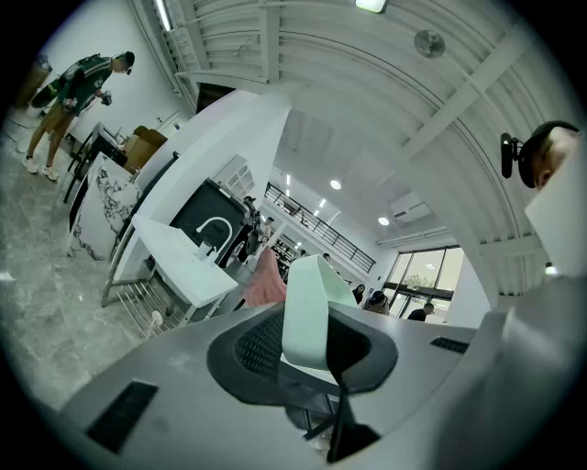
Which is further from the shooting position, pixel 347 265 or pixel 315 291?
pixel 347 265

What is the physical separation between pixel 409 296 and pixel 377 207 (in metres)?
4.47

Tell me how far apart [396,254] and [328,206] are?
4872 mm

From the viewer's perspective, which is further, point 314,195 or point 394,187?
point 314,195

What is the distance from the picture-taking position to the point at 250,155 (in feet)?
9.44

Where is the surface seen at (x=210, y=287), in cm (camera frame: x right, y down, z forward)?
(-48.3, 30.0, 68.2)

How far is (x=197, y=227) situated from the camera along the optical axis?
1172 mm

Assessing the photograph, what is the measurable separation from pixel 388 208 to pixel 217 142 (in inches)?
285.75

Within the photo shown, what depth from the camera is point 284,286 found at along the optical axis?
4.283ft

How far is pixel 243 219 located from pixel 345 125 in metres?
1.58

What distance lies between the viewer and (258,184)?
412.6cm

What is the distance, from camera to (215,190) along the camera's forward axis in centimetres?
123.5

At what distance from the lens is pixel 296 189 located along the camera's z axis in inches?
311.78

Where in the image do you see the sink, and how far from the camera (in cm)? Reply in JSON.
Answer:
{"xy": [183, 261], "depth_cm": 69.9}

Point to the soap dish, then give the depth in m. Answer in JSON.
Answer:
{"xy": [315, 303], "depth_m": 0.094}

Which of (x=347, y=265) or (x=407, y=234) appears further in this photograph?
(x=347, y=265)

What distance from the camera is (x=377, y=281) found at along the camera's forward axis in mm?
6955

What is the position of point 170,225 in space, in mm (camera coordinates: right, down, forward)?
(-1239, -91, 1087)

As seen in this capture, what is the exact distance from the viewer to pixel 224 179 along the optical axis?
2.38 metres
